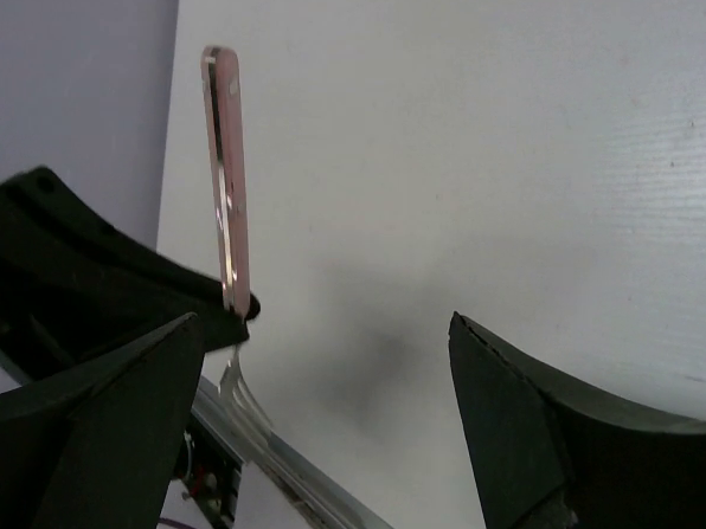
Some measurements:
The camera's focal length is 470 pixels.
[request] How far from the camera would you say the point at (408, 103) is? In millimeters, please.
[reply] 335 millimetres
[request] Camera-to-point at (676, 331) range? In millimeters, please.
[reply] 199 millimetres
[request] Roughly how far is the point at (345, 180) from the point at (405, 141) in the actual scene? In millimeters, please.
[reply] 70 millimetres
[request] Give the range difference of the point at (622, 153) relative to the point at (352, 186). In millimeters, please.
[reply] -156 millimetres
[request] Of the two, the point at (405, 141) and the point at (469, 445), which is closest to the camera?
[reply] the point at (469, 445)
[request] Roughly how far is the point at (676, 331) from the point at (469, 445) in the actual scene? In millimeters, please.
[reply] 132 millimetres
